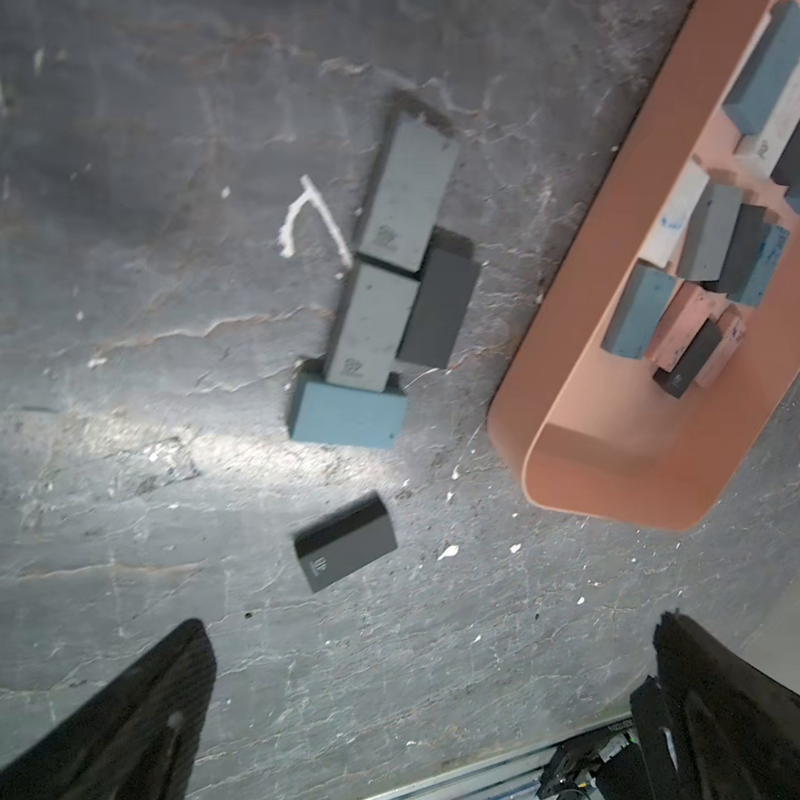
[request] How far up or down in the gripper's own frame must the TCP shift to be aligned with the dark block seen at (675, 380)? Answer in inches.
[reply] 1.2 in down
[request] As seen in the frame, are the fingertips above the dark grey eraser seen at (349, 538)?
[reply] no
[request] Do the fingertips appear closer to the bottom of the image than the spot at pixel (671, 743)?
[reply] no
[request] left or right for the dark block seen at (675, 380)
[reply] right
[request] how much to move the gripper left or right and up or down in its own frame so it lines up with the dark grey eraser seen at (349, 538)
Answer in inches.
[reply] 1.6 in to the left, 2.5 in down
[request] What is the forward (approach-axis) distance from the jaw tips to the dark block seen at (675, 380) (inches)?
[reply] 7.2 in
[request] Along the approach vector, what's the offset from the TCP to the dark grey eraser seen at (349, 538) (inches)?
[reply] 3.8 in
